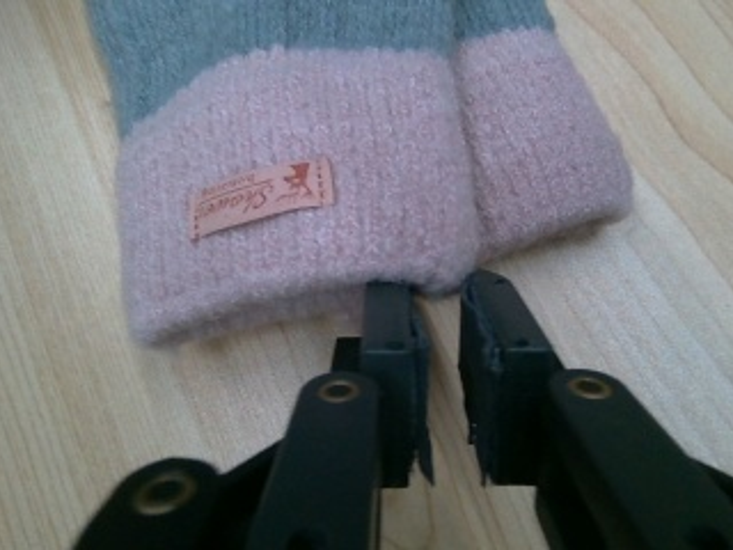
which one is more distant the spot at (x=573, y=411) or the small orange tag located at (x=264, y=200)
the small orange tag located at (x=264, y=200)

which one is more distant the spot at (x=37, y=383) or the spot at (x=138, y=294)
the spot at (x=37, y=383)

which one is more distant the spot at (x=447, y=108) or the spot at (x=262, y=65)
the spot at (x=262, y=65)

Measure the straight-line distance from the small orange tag located at (x=264, y=200) to the spot at (x=138, y=294). I need it in cm.
around 3.6 centimeters

dist the spot at (x=262, y=65) to the spot at (x=447, y=108) (cm)?
around 5.0 centimeters

